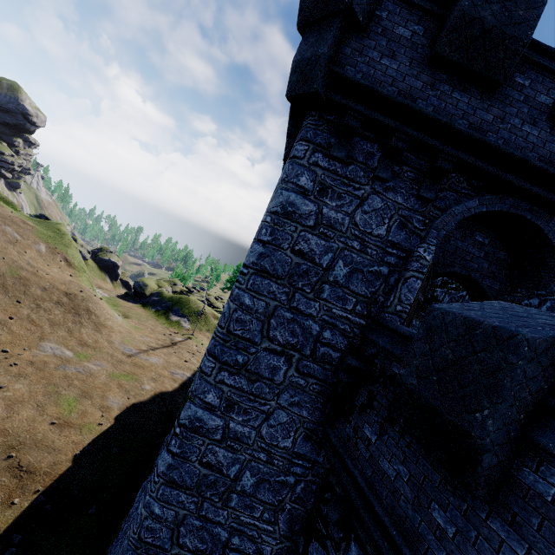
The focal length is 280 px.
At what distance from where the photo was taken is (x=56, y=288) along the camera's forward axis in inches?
900

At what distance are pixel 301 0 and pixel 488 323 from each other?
6.71m

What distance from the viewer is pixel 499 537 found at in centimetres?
282

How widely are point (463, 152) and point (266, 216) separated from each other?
13.4 feet

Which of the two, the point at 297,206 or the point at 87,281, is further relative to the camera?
the point at 87,281

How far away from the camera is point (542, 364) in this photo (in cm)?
284

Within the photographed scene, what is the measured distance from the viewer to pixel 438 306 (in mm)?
3920

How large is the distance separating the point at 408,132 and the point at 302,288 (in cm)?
365

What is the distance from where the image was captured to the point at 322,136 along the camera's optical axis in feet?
18.7

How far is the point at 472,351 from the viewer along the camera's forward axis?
3236 millimetres

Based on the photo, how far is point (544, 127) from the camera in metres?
5.30

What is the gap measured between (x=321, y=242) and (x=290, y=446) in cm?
442

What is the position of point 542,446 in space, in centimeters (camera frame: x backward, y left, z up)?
(-272, -260, -166)

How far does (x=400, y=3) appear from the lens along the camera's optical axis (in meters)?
5.14

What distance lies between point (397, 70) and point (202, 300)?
48.4m

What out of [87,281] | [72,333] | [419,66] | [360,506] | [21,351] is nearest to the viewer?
[360,506]

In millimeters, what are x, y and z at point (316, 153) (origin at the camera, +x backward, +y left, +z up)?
(-5703, -811, 2557)

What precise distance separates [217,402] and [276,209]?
4.28 meters

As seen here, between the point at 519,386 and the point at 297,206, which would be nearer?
the point at 519,386

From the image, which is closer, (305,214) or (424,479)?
(424,479)

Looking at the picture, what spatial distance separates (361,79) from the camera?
5129 millimetres

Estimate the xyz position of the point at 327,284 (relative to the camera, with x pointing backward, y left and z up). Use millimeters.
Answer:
(-5840, -1049, -155)

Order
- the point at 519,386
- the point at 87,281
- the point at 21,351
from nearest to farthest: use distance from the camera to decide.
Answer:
the point at 519,386 → the point at 21,351 → the point at 87,281
